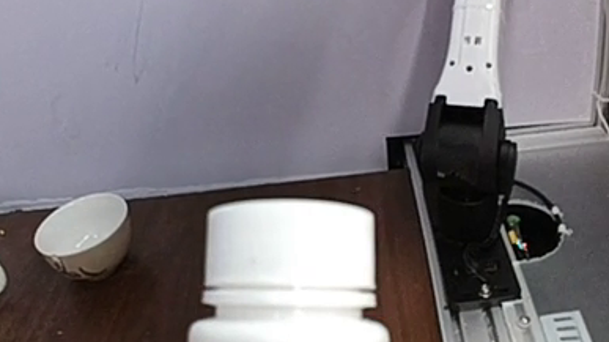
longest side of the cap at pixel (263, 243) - 1.0 inches.
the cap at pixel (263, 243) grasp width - 0.5 inches.
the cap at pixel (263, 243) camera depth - 2.9 inches.
